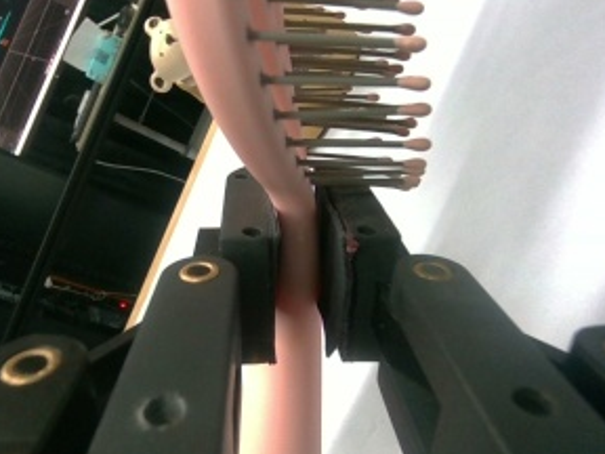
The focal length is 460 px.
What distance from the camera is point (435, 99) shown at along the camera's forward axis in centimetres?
19.6

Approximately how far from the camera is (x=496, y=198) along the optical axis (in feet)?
0.50

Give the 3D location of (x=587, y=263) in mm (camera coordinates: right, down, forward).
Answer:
(73, 10, 123)

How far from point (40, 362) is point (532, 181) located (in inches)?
5.52

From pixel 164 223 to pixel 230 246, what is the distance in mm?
1681

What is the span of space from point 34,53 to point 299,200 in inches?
63.90

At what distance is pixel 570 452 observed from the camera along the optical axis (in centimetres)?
4.8

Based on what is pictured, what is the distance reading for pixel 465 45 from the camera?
7.60 inches

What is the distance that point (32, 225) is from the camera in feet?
5.46

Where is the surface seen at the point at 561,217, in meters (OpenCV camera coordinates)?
(0.073, -0.003, 0.134)

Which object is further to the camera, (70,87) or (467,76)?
(70,87)

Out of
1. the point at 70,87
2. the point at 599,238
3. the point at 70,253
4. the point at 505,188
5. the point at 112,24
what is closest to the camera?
the point at 599,238

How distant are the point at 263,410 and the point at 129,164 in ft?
5.42

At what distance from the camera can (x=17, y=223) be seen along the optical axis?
1652 millimetres

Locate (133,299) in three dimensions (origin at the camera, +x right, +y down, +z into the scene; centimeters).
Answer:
(-74.5, 31.9, 194.7)

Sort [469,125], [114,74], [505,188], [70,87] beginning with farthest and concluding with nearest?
[70,87]
[114,74]
[469,125]
[505,188]

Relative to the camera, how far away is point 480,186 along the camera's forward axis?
0.16m

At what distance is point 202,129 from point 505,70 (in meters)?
1.64

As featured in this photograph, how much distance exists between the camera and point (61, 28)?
1.39 m

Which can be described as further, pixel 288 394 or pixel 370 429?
pixel 370 429

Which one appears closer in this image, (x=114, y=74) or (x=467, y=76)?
(x=467, y=76)

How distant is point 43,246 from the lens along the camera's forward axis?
105.8 cm

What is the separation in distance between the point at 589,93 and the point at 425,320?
0.11 meters
